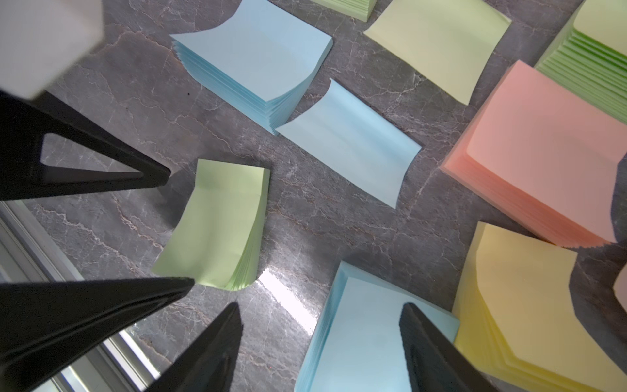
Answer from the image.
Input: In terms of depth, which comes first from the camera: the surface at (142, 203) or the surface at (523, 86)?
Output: The surface at (523, 86)
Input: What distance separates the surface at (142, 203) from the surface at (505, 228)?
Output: 10.6 in
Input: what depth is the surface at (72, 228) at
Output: 7.3 in
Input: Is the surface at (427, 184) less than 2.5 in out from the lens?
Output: No
